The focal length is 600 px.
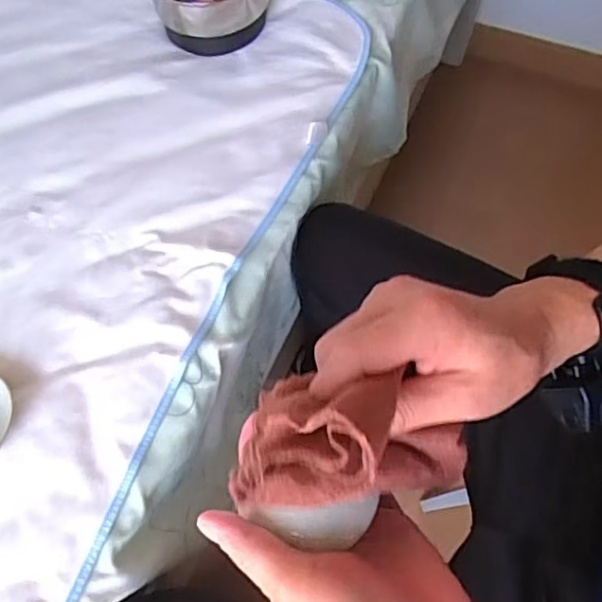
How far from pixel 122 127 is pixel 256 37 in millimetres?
213

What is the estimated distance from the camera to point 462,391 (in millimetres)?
311

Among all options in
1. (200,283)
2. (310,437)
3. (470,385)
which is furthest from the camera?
(200,283)

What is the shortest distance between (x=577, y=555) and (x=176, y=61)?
0.65 meters

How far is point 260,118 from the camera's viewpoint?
68.5cm

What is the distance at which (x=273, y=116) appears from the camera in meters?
0.69

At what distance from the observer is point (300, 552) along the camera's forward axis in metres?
0.30

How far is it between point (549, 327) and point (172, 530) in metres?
0.39

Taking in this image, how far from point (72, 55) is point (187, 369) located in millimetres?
455

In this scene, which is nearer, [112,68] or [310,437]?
[310,437]

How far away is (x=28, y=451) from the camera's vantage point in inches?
19.97

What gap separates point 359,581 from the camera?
28.6 cm

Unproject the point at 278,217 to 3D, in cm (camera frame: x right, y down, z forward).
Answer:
(-2.5, -9.0, 63.8)

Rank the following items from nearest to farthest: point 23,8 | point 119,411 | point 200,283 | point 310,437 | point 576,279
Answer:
1. point 310,437
2. point 576,279
3. point 119,411
4. point 200,283
5. point 23,8

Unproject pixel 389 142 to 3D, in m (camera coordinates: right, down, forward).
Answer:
(0.128, -0.233, 0.882)

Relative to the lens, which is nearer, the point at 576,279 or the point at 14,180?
the point at 576,279

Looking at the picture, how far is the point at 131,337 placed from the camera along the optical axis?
0.56 metres

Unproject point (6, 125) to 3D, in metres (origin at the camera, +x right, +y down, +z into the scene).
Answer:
(-0.347, -0.207, 0.673)

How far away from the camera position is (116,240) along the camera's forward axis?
60.7 centimetres

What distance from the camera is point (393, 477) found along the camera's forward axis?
0.31 meters

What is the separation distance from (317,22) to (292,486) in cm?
66.1

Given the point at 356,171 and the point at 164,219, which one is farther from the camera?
the point at 356,171

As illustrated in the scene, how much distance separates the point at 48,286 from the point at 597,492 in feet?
1.62
